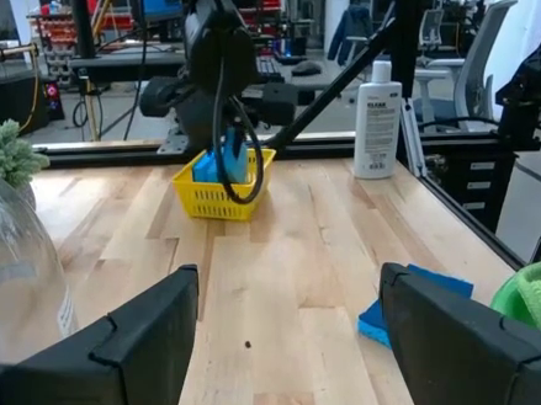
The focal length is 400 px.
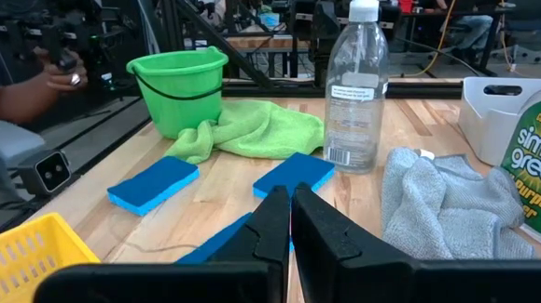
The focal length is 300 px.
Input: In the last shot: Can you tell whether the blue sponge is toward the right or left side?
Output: Left.
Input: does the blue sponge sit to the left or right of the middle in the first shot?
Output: Right.
